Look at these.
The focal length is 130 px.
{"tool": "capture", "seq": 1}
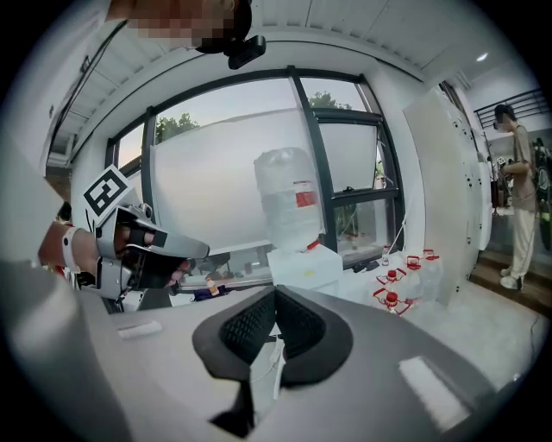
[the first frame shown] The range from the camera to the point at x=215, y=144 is 105 centimeters.
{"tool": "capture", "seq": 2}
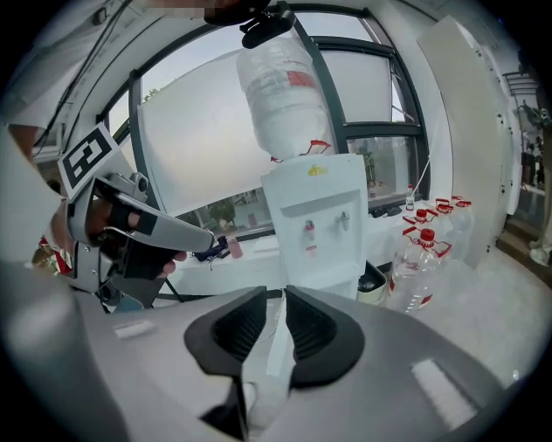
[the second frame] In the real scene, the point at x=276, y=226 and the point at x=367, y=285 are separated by 68 centimeters, point to point.
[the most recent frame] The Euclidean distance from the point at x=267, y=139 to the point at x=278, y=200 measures 21 centimeters.
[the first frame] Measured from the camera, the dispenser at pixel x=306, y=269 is 47 centimeters away.
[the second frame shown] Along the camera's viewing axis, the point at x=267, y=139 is 37 centimeters out.
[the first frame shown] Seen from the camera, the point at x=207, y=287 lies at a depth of 110 centimeters.
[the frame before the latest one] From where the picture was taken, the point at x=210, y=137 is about 104 centimeters away.
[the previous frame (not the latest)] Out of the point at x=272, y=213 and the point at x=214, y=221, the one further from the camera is the point at x=214, y=221.
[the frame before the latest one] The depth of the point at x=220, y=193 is 109 centimeters.
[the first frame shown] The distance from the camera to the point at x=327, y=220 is 109 centimeters.
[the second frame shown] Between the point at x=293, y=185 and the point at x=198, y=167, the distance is 99 centimeters.
